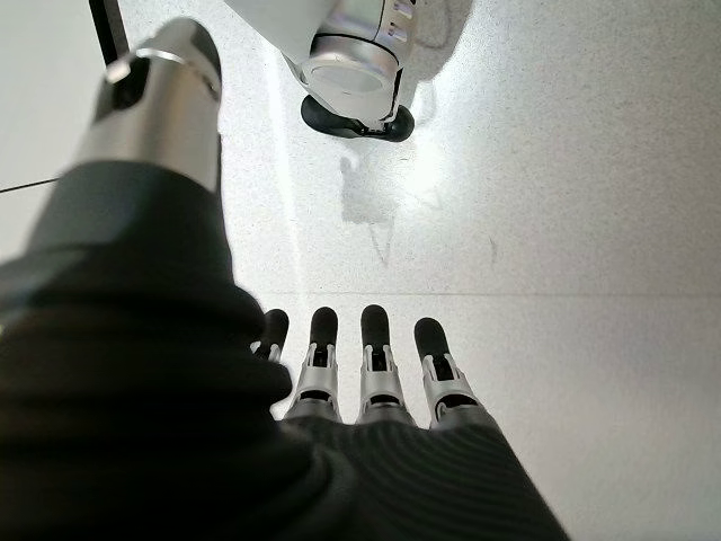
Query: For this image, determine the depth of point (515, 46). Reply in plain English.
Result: Maybe 564 millimetres.
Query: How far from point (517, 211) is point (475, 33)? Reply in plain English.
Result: Around 297 millimetres, point to point.
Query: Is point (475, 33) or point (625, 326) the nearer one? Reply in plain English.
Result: Going with point (475, 33).
